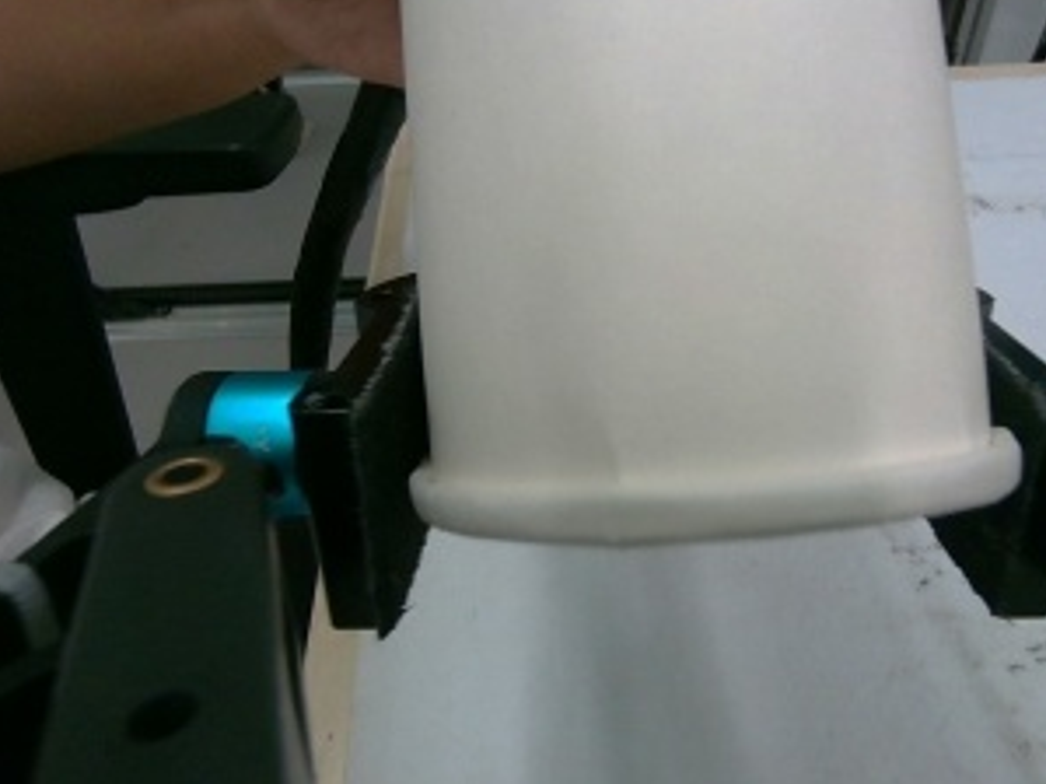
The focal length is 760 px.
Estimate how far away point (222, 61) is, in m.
0.25
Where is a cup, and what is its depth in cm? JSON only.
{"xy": [687, 211], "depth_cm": 7.3}
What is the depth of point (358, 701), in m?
0.17
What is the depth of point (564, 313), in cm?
7.5
